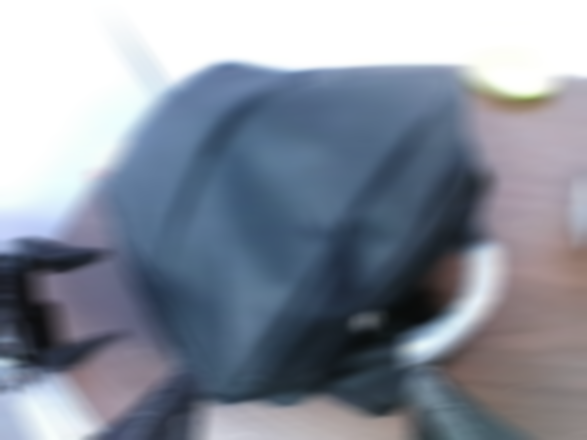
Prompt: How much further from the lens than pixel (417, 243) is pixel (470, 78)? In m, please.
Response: 0.249 m

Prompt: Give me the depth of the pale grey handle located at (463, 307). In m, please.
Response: 0.171 m

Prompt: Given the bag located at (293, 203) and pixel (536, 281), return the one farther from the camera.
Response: pixel (536, 281)

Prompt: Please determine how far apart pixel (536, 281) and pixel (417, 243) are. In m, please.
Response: 0.170 m

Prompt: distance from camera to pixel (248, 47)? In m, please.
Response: 0.624 m

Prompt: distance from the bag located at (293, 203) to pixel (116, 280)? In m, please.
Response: 0.385 m

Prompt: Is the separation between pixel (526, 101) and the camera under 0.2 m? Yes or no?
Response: no

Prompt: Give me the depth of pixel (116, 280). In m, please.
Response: 0.416 m

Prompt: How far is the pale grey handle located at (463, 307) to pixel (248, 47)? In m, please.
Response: 0.669 m

